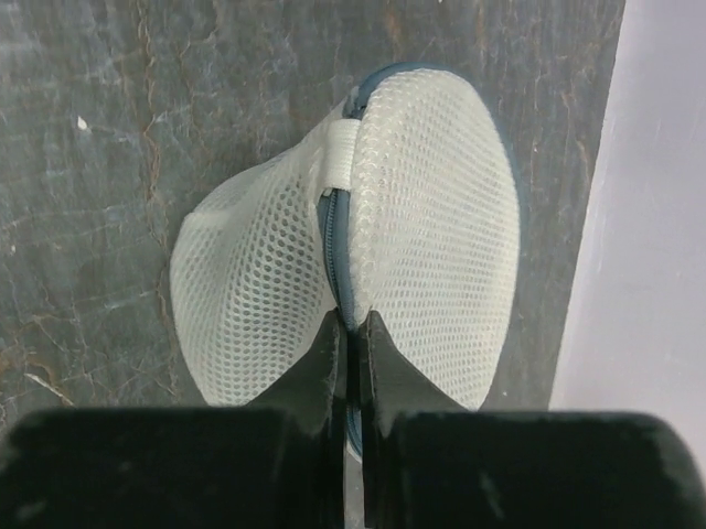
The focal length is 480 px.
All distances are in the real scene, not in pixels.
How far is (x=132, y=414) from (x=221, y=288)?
14.3 centimetres

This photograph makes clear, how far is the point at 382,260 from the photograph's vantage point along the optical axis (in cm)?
14.8

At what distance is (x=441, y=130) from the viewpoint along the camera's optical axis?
17.8 centimetres

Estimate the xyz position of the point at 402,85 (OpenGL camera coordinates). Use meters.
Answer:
(0.016, 0.059, -0.158)

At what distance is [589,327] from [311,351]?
22.57 inches

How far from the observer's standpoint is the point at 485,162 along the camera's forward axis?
8.20 inches

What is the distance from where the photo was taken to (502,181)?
0.223 metres

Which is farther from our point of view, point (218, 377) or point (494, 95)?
point (494, 95)

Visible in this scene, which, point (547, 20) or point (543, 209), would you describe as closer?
point (547, 20)

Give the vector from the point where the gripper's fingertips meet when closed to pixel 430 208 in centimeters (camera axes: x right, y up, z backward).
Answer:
(2.8, 3.8, -2.9)

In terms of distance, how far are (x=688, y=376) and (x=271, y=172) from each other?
550mm

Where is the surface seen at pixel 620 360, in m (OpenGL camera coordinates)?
(0.321, -0.116, -0.563)

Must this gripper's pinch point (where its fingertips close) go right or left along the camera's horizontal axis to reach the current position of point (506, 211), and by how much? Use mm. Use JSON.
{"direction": "right", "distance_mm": 74}

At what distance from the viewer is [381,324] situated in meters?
0.128

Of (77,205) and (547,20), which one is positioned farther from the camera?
(547,20)

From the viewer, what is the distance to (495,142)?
0.700ft

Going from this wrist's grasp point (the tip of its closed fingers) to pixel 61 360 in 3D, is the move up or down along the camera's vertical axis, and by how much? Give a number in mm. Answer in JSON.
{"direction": "down", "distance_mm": 26}

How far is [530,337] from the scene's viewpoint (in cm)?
52.2

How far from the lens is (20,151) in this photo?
0.620 ft

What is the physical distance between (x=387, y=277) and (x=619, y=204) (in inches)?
20.48

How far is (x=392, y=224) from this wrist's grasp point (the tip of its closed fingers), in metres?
0.033

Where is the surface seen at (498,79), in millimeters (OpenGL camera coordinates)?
(122, 155, -398)

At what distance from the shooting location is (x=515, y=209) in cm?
23.6

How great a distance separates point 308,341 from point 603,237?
53.1 cm

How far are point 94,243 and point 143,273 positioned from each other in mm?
27

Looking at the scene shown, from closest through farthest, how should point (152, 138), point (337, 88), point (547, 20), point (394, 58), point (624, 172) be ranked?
point (152, 138), point (337, 88), point (394, 58), point (547, 20), point (624, 172)

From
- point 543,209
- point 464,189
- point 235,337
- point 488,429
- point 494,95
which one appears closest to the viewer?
point 488,429
